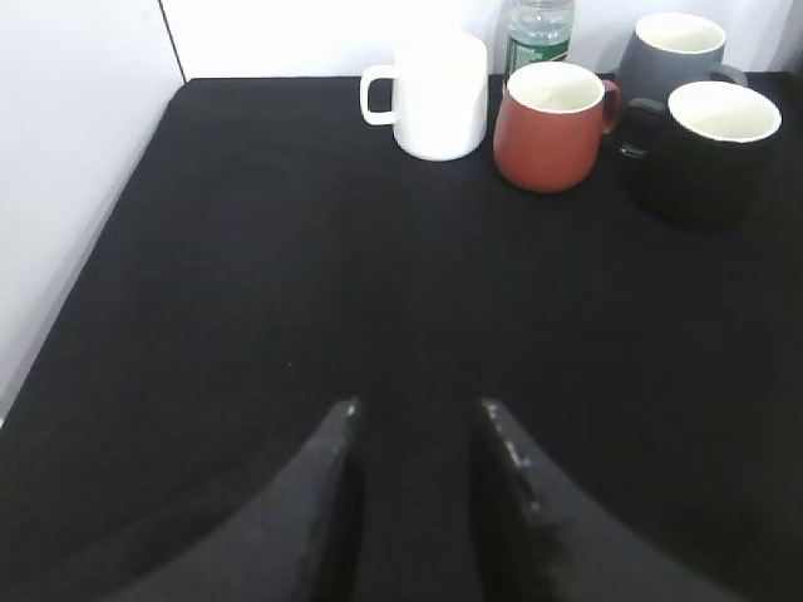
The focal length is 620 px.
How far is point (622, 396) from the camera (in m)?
0.38
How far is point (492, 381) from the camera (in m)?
0.39
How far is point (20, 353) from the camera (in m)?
0.45
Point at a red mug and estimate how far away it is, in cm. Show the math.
Location: (579, 99)
Edges: (536, 191), (573, 64)
Span in pixels = √((573 - 536)² + (191 - 64)²) = 132 px
True span ≈ 10.6 cm
Depth = focal length · true span / span in pixels = 620 · 10.6 / 132 = 49.8 cm
